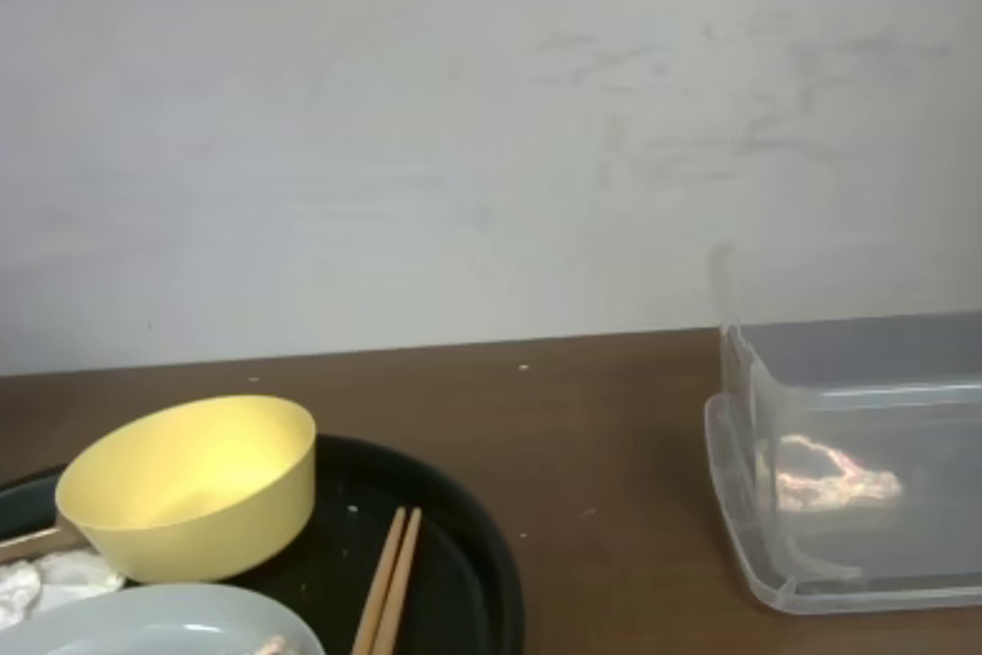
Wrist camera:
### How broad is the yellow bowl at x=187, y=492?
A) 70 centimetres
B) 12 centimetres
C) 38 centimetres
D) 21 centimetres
B)

